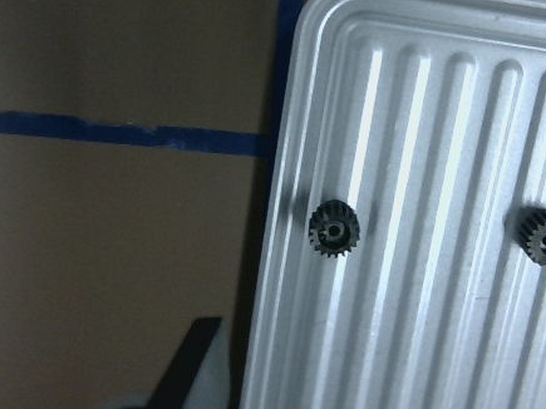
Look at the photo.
<question>Want to know: the silver ridged tray @ [448, 106] or the small dark toothed bearing gear @ [334, 231], nearer the gripper tips?</question>
<answer>the small dark toothed bearing gear</answer>
